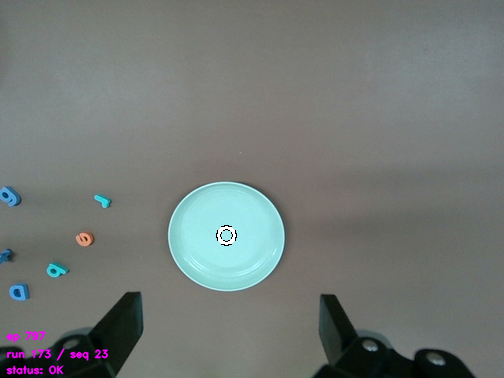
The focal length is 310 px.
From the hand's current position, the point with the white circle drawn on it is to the left.
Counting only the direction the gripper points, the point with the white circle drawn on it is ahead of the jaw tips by 37.0 centimetres.
